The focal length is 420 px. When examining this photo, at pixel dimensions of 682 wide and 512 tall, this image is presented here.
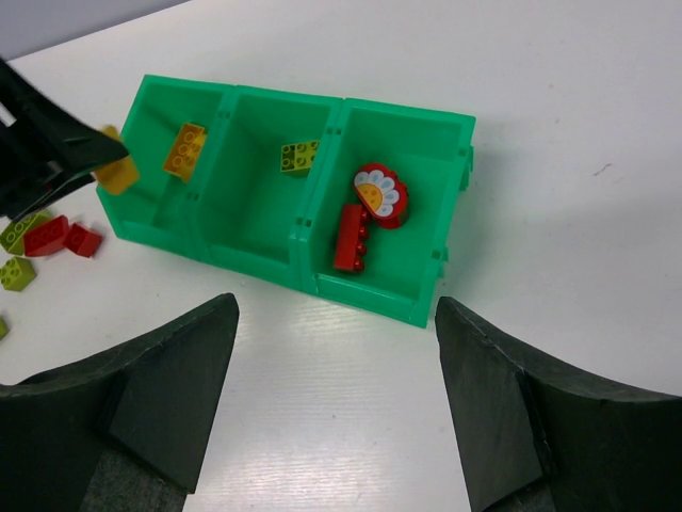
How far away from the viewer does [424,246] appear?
1.326 ft

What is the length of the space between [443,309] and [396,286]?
0.264 m

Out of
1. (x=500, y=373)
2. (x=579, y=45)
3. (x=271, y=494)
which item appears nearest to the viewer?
(x=500, y=373)

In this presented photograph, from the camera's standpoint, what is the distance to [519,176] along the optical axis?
1.316 feet

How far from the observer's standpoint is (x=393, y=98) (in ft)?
1.500

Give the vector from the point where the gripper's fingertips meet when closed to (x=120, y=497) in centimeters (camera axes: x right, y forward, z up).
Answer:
(-3.8, -7.0, -2.8)

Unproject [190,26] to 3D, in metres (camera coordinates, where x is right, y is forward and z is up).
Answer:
(-0.220, 0.572, 0.314)

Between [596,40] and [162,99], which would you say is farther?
[162,99]

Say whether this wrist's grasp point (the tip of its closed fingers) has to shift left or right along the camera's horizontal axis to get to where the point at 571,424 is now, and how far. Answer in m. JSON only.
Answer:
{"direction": "right", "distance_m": 0.037}

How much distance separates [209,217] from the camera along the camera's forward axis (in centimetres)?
41.3

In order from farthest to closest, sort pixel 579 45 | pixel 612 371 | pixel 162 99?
pixel 162 99
pixel 579 45
pixel 612 371

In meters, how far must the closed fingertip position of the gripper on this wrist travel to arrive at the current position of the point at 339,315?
0.270

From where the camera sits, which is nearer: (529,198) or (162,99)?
(529,198)

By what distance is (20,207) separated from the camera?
303mm

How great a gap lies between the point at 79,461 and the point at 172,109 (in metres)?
0.478

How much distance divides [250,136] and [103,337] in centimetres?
28.9

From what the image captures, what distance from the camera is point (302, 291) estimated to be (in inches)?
15.68

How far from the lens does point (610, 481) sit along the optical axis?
0.056 meters

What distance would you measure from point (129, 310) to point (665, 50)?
0.618 meters

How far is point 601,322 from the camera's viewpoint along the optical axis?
13.91 inches

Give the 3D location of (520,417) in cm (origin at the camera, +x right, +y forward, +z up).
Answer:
(3.1, 7.6, -3.0)

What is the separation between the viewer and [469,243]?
398mm

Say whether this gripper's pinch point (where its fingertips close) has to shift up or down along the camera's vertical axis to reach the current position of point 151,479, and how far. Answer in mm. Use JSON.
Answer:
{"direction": "down", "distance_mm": 29}

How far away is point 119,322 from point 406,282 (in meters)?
0.334

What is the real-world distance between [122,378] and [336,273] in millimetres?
334

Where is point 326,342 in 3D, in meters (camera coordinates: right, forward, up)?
(-0.023, 0.412, -0.087)

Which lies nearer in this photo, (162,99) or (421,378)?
(421,378)
